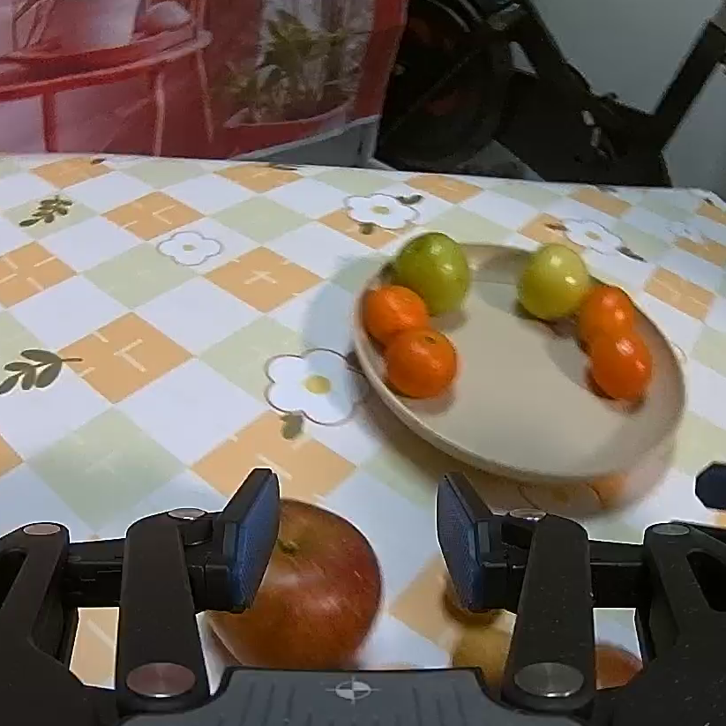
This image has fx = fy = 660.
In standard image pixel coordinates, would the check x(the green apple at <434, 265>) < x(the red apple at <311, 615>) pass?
no

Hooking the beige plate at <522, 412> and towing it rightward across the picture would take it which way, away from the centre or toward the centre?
away from the centre

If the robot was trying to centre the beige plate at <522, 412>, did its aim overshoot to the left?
yes

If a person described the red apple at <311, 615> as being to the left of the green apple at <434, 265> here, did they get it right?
yes

